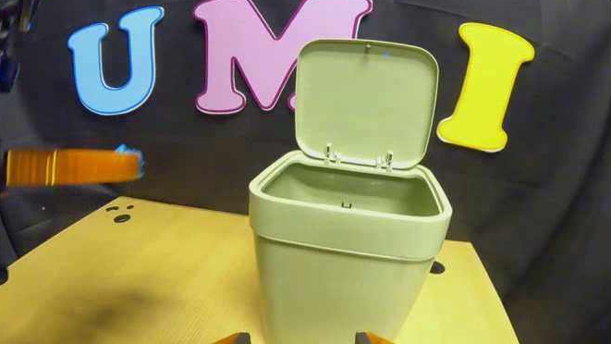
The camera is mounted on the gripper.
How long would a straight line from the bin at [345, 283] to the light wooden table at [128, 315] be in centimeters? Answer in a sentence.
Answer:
The direct distance between the bin at [345, 283] and the light wooden table at [128, 315] works out to 39.7 cm.
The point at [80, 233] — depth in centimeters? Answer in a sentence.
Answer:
The camera depth at the point at [80, 233] is 63.2 cm.
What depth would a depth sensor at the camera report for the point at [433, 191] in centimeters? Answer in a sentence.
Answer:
The point at [433, 191] appears at a camera distance of 31.0 cm.
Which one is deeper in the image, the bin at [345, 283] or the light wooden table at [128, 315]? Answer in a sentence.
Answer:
Of the light wooden table at [128, 315] and the bin at [345, 283], the more distant from the viewpoint is the light wooden table.
